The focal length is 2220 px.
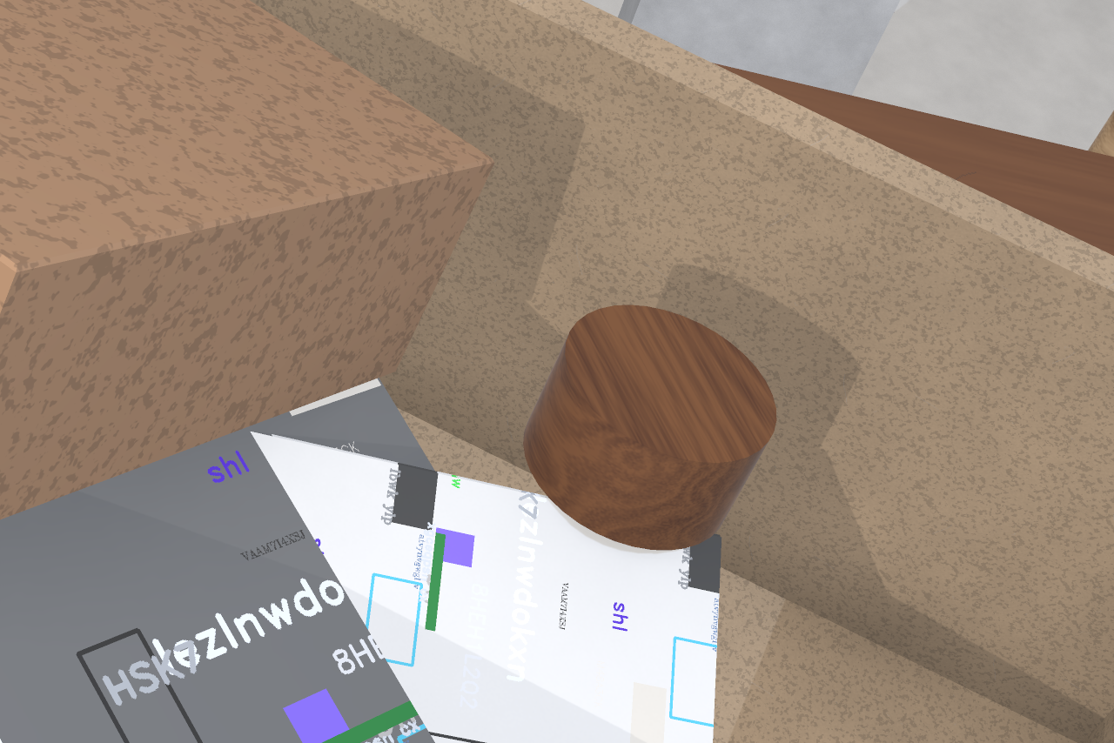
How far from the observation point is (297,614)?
1.579 feet

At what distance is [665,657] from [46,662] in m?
0.14

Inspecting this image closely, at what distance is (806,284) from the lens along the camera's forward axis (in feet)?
1.88

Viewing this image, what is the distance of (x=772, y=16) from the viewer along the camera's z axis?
175.9 centimetres

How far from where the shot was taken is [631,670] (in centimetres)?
50.7

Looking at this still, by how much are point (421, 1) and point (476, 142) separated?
0.144ft

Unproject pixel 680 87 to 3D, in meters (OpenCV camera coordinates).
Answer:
(0.030, -0.070, 0.543)

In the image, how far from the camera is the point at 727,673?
2.112ft

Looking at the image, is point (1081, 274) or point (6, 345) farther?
point (1081, 274)

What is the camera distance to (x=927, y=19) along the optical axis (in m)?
1.99

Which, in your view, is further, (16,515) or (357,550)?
(357,550)

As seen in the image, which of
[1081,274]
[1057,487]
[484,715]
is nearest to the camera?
[484,715]

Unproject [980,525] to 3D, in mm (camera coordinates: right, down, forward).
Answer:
(117, 42, 611)

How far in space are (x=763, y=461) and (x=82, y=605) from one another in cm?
23.3

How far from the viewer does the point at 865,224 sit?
0.55 m

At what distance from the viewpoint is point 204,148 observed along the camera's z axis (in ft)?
1.44

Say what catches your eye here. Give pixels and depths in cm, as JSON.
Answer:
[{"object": "cylinder", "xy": [648, 427], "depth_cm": 50.3}]

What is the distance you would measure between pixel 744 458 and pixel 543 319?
12.7 centimetres
